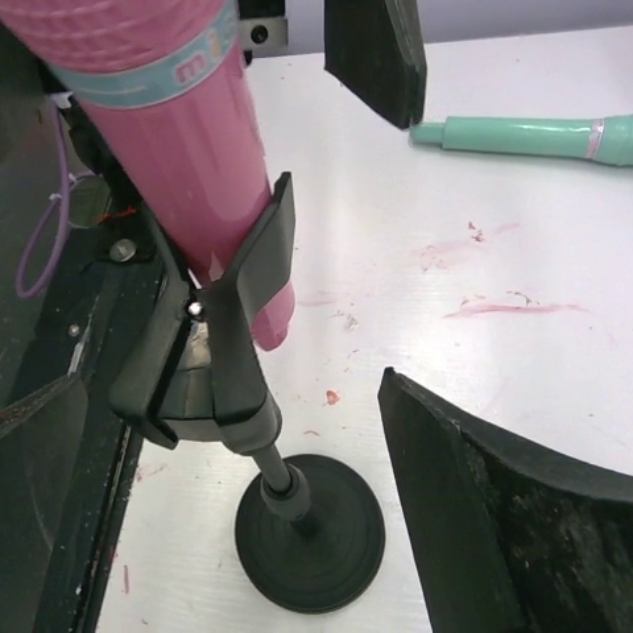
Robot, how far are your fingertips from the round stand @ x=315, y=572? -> 27.0 cm
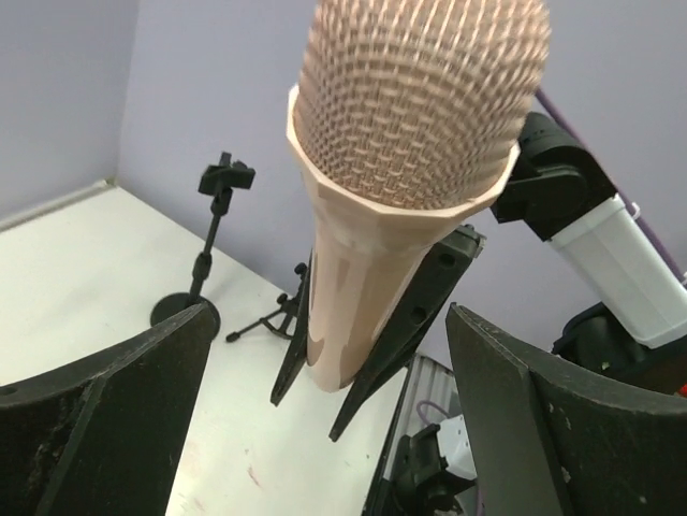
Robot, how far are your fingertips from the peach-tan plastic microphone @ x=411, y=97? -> 9.7 cm
